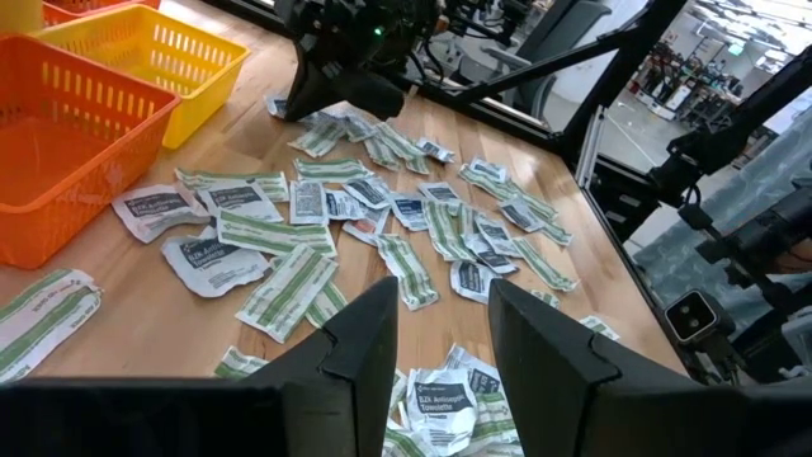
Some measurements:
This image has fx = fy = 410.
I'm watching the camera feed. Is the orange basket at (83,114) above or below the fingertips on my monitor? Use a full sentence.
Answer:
In the photo, the orange basket at (83,114) is above the fingertips.
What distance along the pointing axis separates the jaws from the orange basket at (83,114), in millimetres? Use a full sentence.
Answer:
The forward offset of the orange basket at (83,114) from the gripper's fingertips along the approach axis is 224mm.
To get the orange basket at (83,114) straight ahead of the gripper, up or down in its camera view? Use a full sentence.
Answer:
To line up on the orange basket at (83,114), the camera view shows the gripper should go up.
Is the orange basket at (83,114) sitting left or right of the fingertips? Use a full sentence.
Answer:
With the gripper as reference, the orange basket at (83,114) sits to the left.
